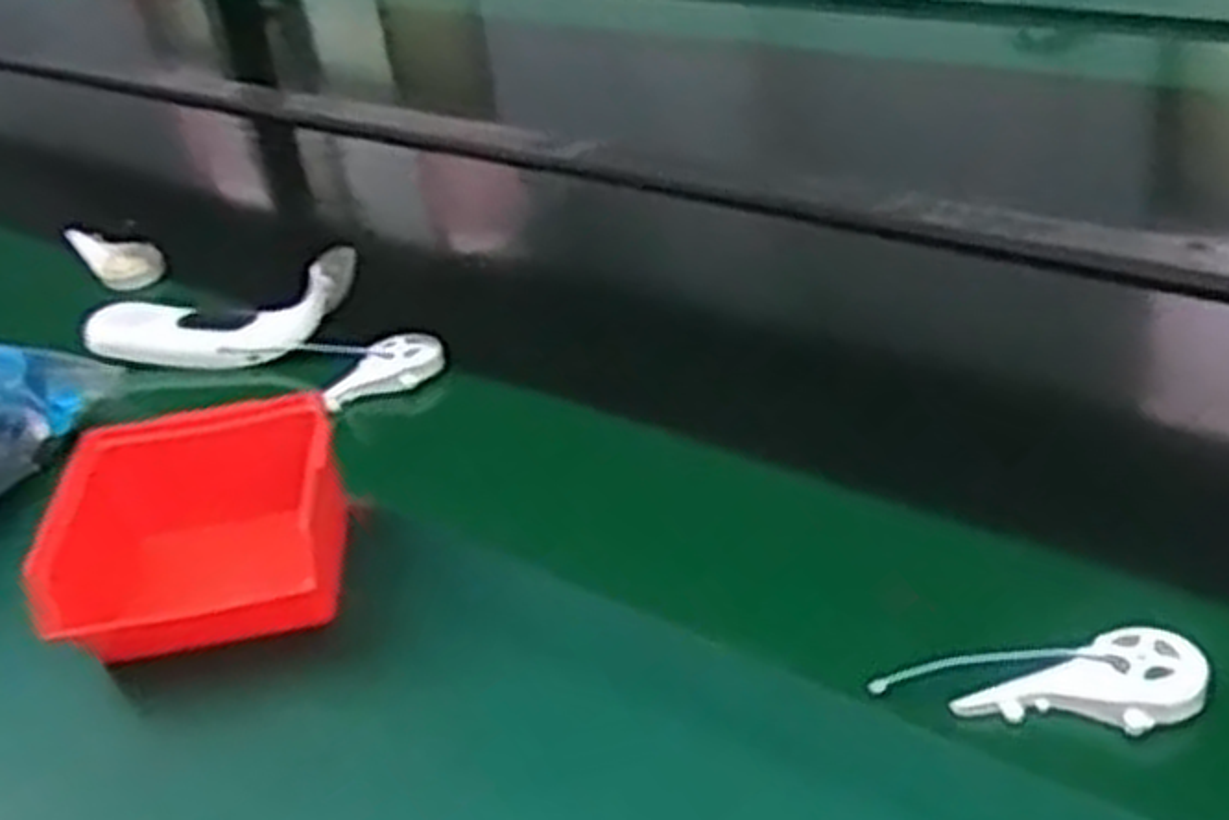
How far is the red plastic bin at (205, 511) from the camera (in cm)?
66.7
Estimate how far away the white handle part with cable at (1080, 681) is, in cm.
56.8
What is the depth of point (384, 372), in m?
0.847
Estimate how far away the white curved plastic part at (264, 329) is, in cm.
90.7
